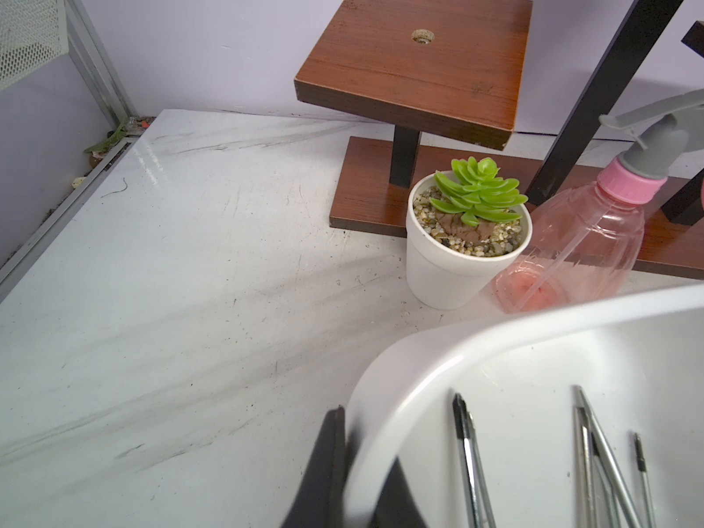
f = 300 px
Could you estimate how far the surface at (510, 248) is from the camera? Approximately 218 millimeters.
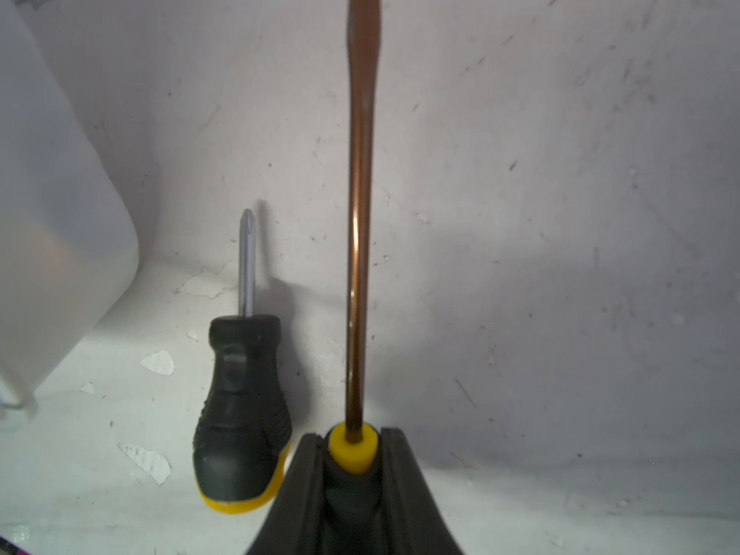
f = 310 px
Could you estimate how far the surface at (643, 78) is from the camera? Approximately 102 millimeters.
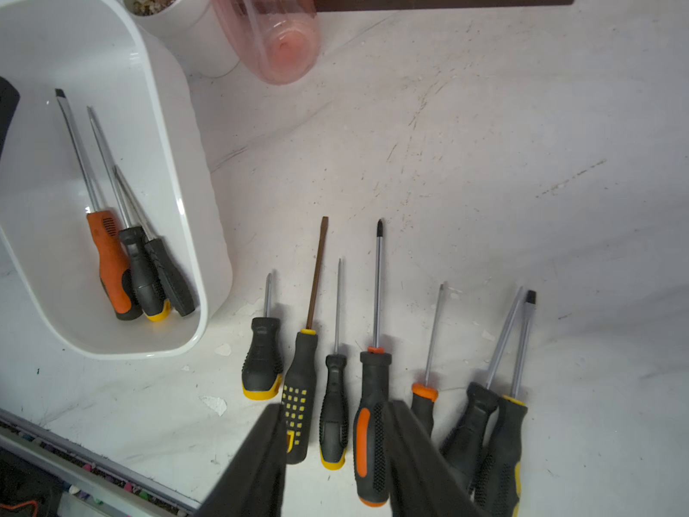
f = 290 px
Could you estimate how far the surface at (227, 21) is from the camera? Approximately 255 millimeters.
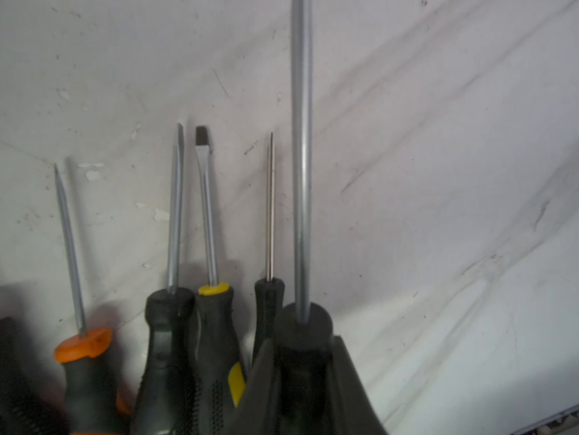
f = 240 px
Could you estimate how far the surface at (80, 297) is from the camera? Approximately 124 millimeters.
